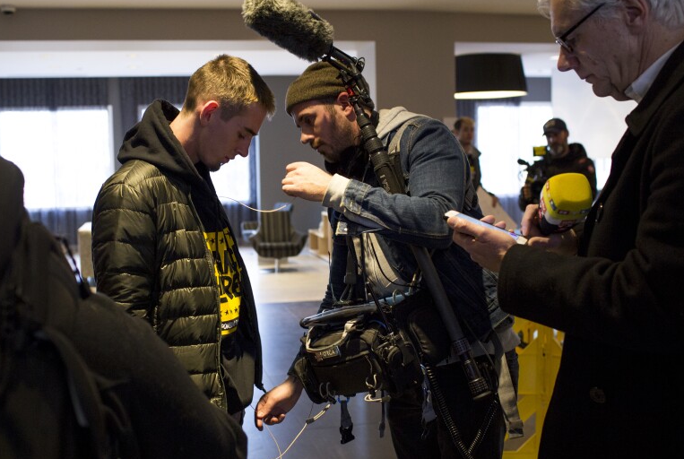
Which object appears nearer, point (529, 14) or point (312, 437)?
point (312, 437)

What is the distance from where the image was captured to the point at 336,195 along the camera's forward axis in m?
1.73

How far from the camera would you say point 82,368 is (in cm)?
69

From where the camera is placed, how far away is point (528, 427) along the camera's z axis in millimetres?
3941

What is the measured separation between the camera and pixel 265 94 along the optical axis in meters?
1.84

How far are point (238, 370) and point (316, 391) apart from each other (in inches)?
7.9

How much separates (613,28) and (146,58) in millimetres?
12492

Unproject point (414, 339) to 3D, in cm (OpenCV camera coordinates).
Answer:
(17, 25, 178)

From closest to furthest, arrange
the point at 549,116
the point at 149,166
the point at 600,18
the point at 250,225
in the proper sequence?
the point at 600,18 < the point at 149,166 < the point at 250,225 < the point at 549,116

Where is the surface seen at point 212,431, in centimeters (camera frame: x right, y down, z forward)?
(-14, 22, 84)

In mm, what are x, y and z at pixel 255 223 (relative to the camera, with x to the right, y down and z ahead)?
(-1549, -105, 13798)

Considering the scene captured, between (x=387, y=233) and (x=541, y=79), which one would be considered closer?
(x=387, y=233)

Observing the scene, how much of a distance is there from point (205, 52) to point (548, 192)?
1114 centimetres

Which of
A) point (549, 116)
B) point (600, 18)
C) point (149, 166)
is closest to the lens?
point (600, 18)

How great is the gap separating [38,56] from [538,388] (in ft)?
35.5

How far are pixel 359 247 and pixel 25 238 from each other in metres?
1.23

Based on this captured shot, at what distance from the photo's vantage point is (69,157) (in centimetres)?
1560

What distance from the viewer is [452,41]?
28.8ft

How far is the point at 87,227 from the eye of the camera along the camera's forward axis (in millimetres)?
7502

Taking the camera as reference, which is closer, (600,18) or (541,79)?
(600,18)

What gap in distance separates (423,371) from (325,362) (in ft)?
0.75

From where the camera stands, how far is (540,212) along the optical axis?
1.39 metres

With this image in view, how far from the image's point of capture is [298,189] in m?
1.77
